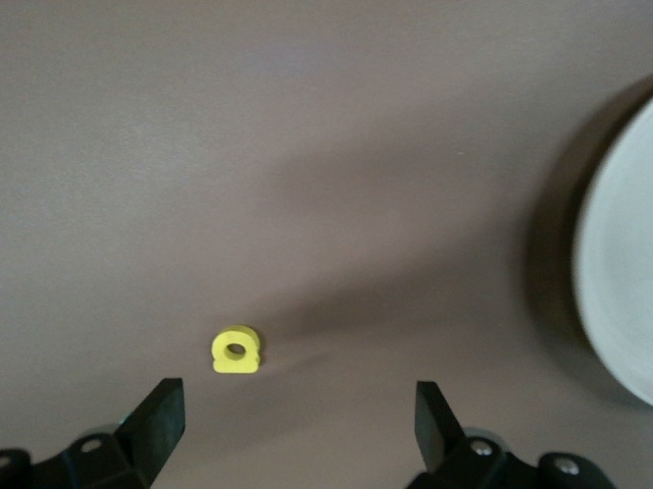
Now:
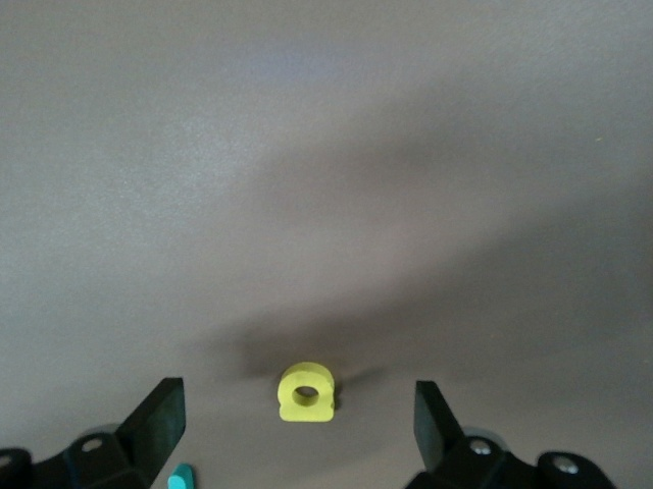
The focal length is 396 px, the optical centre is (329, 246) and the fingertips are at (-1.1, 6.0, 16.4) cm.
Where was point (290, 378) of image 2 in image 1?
[223, 336]
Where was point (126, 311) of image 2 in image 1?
[103, 295]
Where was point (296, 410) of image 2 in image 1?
[227, 363]
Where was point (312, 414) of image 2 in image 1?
[240, 366]
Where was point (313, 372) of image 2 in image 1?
[242, 332]
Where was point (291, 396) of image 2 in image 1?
[223, 352]
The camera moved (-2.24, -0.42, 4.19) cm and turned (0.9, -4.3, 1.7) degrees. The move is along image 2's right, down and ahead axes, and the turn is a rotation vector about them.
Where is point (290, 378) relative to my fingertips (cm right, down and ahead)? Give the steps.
Match in image 1: (223, 336)
Lens distortion: small
Without the rotation = (223, 336) rotated by (-0.9, 4.3, -1.7) degrees = (257, 344)
Disparity in y = 344 − 378 = -34 px
Pixels from centre = 344 − 246 = 98 px
Depth = (focal length × move down − pixels from centre × move ahead) / disparity = (396 × (-0.42) − 98 × 4.19) / (-34) = (-166.32 − 410.62) / (-34) = -576.94 / (-34) = 17.0 cm
Right of the camera = (x − centre x) × depth / focal length = (290 − 329) × 17.0 / 396 = -1.7 cm
Down from the camera = (y − centre y) × depth / focal length = (378 − 246) × 17.0 / 396 = 5.7 cm
From the fingertips = (right, down, depth) − fingertips = (-1.7, 5.7, 17.0) − (-1.1, 6.0, 16.4) = (-0.6, -0.3, 0.6) cm
Between the fingers? maybe
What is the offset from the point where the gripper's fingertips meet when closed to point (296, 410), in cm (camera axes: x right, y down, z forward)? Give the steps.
Match in image 1: (227, 363)
Lens distortion: small
Without the rotation = (227, 363) rotated by (-0.9, 4.3, -1.7) degrees = (261, 370)
Disparity in y = 370 − 410 = -40 px
Pixels from centre = 370 − 246 = 124 px
Depth = (focal length × move down − pixels from centre × move ahead) / disparity = (396 × (-0.42) − 124 × 4.19) / (-40) = (-166.32 − 519.56) / (-40) = -685.88 / (-40) = 17.1 cm
Right of the camera = (x − centre x) × depth / focal length = (296 − 329) × 17.1 / 396 = -1.4 cm
Down from the camera = (y − centre y) × depth / focal length = (410 − 246) × 17.1 / 396 = 7.1 cm
From the fingertips = (right, down, depth) − fingertips = (-1.4, 7.1, 17.1) − (-1.1, 6.0, 16.4) = (-0.3, 1.1, 0.7) cm
Between the fingers? maybe
